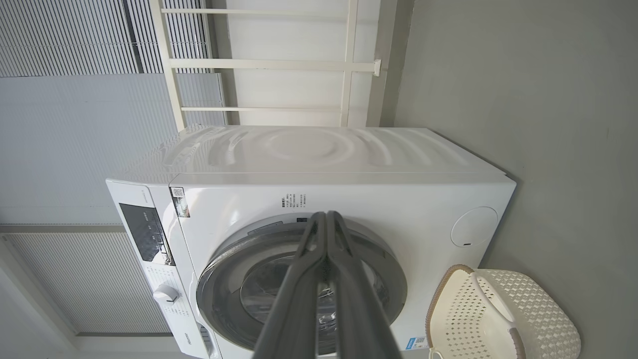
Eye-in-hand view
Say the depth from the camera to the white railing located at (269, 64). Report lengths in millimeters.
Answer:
1034 millimeters
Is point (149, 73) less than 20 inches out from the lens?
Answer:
No
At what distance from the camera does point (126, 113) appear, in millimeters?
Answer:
1121 millimeters
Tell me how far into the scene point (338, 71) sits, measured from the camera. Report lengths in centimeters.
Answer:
109.5 centimeters
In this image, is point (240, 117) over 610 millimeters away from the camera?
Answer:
Yes
